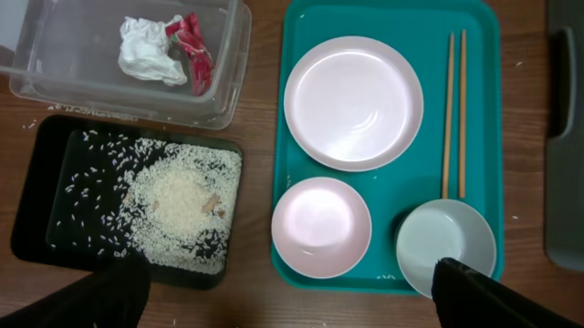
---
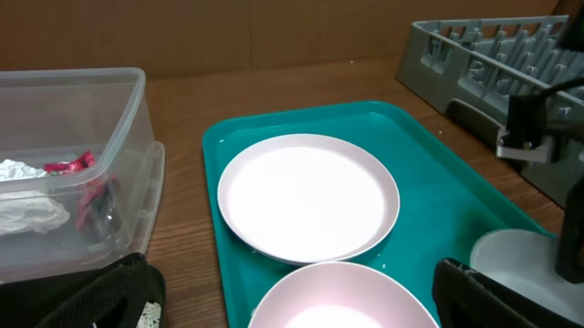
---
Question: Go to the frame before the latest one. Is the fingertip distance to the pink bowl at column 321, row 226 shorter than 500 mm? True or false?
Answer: True.

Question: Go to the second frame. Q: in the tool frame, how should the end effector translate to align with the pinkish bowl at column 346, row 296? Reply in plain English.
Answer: 40 mm to the right and 108 mm down, roughly.

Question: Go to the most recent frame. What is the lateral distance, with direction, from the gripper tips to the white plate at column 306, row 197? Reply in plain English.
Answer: Roughly 15 mm to the right for the white plate at column 306, row 197.

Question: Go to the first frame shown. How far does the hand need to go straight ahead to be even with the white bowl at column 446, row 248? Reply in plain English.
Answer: 232 mm in the pointing direction.

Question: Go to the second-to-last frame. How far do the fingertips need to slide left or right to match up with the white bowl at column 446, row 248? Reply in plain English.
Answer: Estimate: 204 mm to the right.

